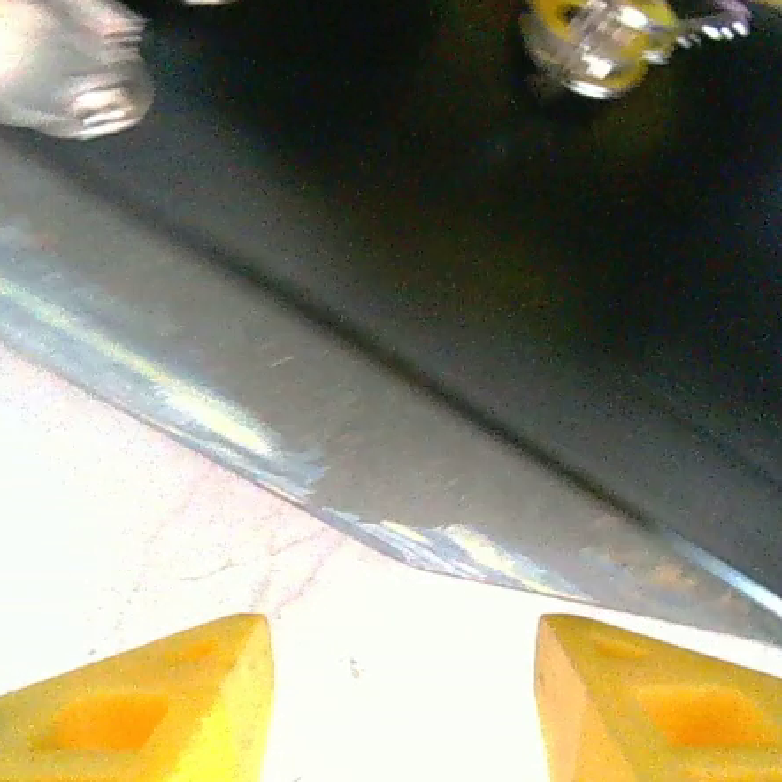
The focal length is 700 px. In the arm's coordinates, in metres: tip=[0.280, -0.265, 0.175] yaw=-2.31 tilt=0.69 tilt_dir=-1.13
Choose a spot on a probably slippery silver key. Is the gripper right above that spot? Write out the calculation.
Probably slippery silver key: at (29, 45)
Going straight down, the gripper lands at: (264, 566)
Offset right in the picture ≈ -0.046 m
Offset up in the picture ≈ 0.064 m
Picture right, in the arm's axes = (cos(yaw), sin(yaw)) = (cos(-2.31), sin(-2.31)) = (-0.674, -0.739)
Picture up, in the arm's axes = (-sin(yaw), cos(yaw)) = (0.739, -0.674)
Move = offset right × picture right + offset up × picture up = -0.046 × (-0.674, -0.739) + 0.064 × (0.739, -0.674) = (0.078, -0.009) m
Target = tip + move = (0.280, -0.265) + (0.078, -0.009) = (0.358, -0.274) m
Length of the move = √(0.078² + (-0.009)²) = 0.079 m
Lined up (within 0.02 m)? 0.079 ≥ 0.02, so no
